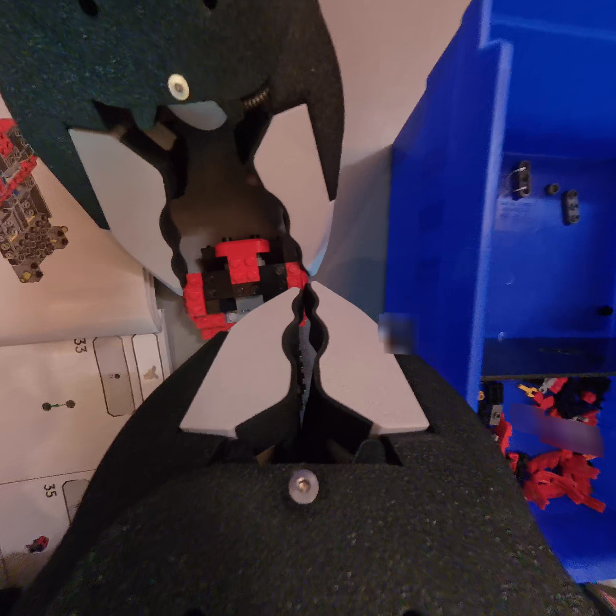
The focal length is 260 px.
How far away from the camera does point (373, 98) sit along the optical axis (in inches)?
6.54

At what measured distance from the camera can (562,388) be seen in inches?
7.85

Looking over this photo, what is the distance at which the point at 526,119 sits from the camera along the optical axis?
0.148m

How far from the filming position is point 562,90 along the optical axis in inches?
5.02

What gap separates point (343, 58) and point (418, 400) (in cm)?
20.2

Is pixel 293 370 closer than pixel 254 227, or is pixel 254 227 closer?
pixel 293 370

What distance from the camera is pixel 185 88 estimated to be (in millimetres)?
80

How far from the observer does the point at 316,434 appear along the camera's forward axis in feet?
0.592

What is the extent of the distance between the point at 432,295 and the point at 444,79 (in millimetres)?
86

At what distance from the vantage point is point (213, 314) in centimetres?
15.1

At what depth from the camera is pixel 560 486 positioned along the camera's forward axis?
0.663 feet

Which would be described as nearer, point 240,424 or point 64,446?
point 240,424

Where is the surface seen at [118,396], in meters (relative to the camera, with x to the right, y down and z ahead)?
(-0.122, 0.057, 0.167)

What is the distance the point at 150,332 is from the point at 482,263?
0.173 meters

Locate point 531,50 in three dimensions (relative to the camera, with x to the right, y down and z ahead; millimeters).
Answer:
(93, -107, 108)

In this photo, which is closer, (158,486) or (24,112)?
(158,486)

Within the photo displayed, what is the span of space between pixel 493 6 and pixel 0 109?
0.764ft
